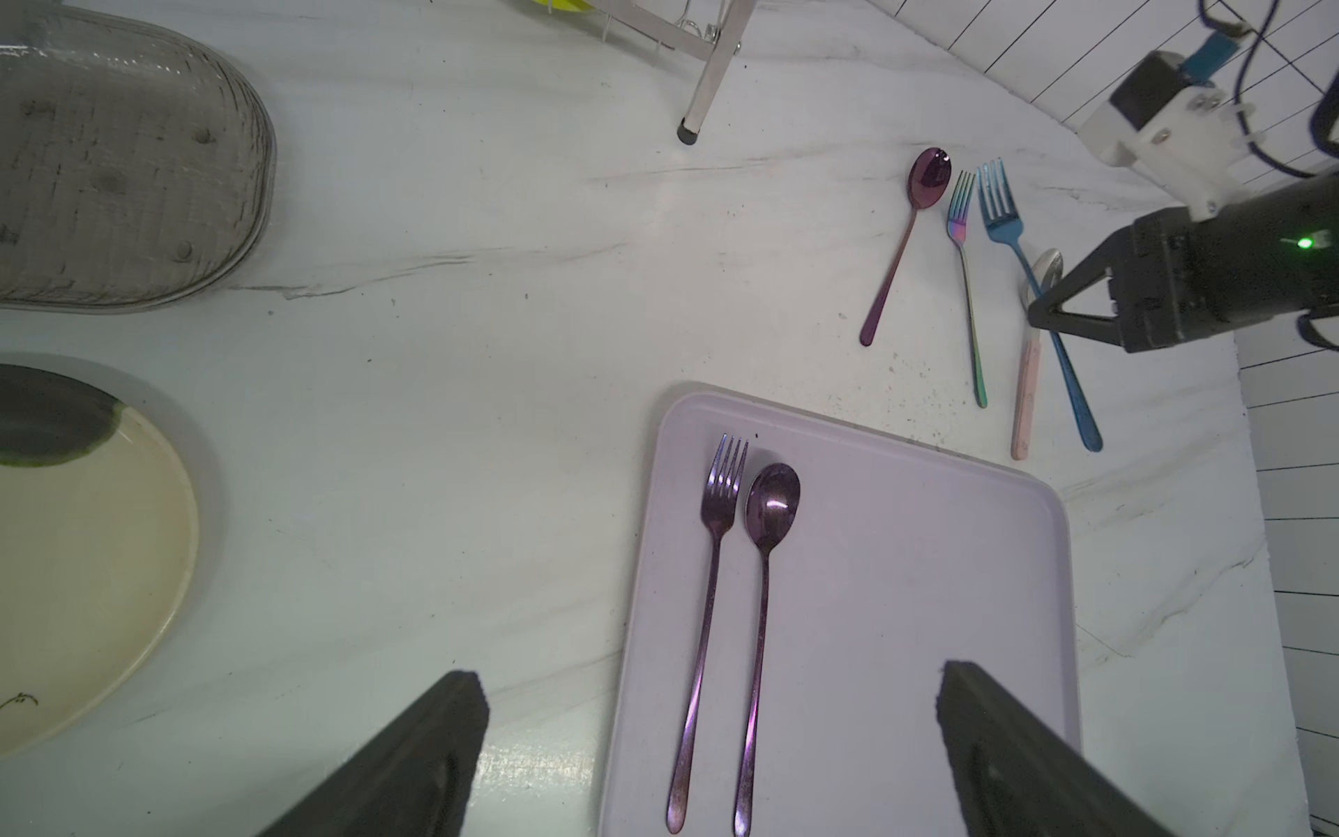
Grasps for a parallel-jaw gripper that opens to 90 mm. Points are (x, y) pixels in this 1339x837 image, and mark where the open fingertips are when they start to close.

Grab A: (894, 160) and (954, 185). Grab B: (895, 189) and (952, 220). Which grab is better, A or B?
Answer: A

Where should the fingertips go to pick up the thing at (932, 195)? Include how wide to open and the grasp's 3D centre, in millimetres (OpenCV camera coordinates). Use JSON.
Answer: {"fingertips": [[899, 164], [950, 195]], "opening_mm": 63, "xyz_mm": [229, -210, 443]}

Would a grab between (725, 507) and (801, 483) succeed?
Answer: Yes

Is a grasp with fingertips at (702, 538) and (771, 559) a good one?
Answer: No

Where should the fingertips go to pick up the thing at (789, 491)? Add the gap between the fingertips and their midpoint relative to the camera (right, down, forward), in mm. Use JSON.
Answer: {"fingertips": [[723, 501], [796, 533]], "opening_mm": 59, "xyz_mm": [53, 63, 318]}

